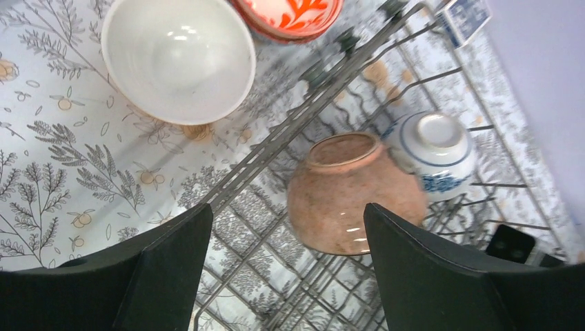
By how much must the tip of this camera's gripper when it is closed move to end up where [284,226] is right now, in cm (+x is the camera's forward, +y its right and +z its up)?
(18.5, -0.8, -4.6)

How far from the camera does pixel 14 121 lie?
235 mm

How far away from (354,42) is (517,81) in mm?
362

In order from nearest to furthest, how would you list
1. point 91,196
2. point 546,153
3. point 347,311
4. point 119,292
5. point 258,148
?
point 119,292, point 91,196, point 258,148, point 347,311, point 546,153

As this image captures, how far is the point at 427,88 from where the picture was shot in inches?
16.97

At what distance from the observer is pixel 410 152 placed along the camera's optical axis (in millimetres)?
319

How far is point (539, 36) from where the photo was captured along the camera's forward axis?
44.4 cm

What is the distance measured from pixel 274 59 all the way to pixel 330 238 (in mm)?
207

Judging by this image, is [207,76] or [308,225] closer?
[308,225]

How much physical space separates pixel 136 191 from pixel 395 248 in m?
0.246

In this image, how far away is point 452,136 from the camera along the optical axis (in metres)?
0.316

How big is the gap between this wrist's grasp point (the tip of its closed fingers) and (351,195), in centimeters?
9.2

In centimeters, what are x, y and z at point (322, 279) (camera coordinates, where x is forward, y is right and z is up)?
(35.5, 3.4, -13.3)

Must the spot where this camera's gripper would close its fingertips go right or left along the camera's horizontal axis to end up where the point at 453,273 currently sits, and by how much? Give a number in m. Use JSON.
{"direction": "right", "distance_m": 0.039}

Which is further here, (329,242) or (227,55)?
(227,55)

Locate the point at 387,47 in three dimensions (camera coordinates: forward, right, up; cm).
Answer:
(38.2, 12.1, 15.7)

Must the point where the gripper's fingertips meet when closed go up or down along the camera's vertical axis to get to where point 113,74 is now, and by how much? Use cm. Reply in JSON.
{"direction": "up", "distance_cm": 8.8}

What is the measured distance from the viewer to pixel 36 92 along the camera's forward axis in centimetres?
24.1

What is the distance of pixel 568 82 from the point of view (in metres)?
0.457

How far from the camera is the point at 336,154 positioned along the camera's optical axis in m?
0.252

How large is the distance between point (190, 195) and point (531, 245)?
32.3 cm

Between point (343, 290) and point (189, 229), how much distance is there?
30.2 centimetres

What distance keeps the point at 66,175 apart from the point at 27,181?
2.6 cm

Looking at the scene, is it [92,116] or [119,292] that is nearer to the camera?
[119,292]

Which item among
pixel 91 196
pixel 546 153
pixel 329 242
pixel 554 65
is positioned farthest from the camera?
pixel 546 153

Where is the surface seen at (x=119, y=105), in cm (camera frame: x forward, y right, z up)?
(26.6, -15.8, 5.7)

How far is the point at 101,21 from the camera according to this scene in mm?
260
